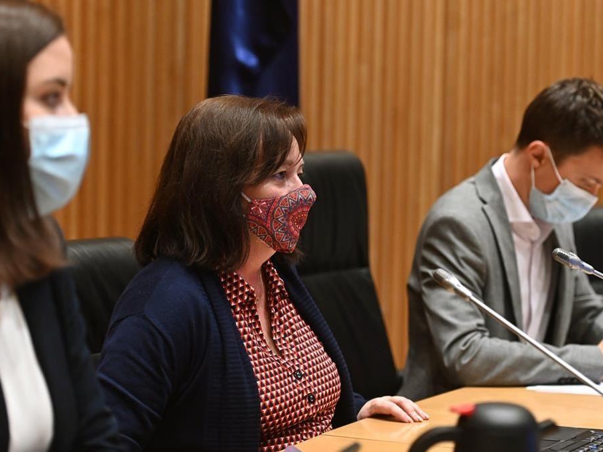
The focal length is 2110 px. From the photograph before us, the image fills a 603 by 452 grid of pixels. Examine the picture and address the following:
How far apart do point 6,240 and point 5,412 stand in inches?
8.7

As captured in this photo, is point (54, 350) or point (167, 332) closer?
point (54, 350)

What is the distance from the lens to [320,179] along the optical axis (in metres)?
5.78

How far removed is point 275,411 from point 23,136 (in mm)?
1558

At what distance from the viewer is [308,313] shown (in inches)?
182

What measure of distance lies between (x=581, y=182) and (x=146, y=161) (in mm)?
1543

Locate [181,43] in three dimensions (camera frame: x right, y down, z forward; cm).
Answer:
(-40, -61, 701)

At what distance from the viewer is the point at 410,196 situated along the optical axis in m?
8.53

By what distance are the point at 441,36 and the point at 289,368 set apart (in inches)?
177

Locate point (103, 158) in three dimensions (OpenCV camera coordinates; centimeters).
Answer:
(-62, -21, 657)

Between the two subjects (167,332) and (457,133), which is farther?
(457,133)

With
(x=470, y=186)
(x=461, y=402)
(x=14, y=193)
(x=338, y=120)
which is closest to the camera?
(x=14, y=193)

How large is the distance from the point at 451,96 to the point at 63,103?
237 inches

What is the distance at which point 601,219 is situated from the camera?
7519 mm

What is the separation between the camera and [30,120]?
2.70 m

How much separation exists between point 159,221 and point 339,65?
3.71 m

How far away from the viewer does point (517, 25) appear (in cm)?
911

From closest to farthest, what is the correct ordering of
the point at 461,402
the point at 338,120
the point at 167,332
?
the point at 167,332
the point at 461,402
the point at 338,120

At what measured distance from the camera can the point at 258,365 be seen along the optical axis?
164 inches

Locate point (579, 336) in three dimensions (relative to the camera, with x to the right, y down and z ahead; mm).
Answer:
(848, 338, 6439)

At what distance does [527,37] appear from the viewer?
9.21 meters

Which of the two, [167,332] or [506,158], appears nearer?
[167,332]

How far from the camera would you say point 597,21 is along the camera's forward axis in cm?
982
